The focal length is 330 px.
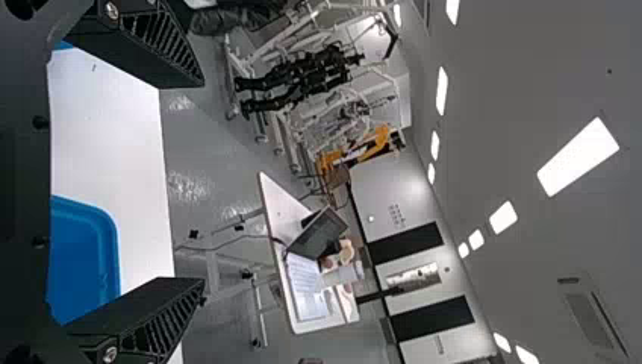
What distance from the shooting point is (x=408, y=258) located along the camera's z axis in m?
8.280

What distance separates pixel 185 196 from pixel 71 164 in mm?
1748

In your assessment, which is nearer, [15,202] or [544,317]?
[15,202]

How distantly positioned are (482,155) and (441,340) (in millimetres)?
5658

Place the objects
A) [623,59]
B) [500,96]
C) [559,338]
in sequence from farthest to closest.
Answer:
[559,338], [500,96], [623,59]

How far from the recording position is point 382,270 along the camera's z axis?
832.1 centimetres

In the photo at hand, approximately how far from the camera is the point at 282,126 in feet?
15.647

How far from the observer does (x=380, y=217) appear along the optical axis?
818.0 centimetres

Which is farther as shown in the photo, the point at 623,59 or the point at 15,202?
the point at 623,59

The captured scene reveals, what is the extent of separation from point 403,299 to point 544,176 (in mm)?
5963

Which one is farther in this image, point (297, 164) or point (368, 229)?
point (368, 229)

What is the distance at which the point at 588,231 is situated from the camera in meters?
2.941

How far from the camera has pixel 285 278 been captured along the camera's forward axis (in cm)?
111.0

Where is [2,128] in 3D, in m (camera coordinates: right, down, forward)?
(-0.073, -0.012, 0.074)

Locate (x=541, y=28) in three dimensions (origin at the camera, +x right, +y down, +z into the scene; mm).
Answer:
(1731, -1227, 2622)

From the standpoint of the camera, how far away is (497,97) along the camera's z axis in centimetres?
379.9

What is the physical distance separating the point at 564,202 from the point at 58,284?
12.614ft

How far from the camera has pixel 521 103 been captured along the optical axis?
332.2 cm

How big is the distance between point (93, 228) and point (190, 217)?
71.60 inches

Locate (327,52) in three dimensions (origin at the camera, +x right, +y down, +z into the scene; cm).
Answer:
(1.6, -121.1, 310.3)

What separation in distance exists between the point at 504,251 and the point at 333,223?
5.099 m

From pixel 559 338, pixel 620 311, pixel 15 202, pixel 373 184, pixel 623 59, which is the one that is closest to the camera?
pixel 15 202

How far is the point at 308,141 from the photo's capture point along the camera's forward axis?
5.853 meters
